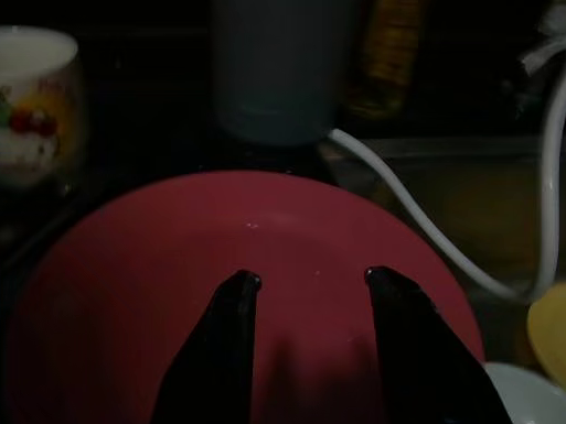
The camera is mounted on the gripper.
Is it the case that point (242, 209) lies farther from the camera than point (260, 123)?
No
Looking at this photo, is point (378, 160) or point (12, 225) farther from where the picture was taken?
Point (378, 160)
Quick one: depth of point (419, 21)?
39.9 cm
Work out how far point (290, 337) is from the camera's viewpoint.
23.0 cm
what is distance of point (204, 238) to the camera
27.6 cm
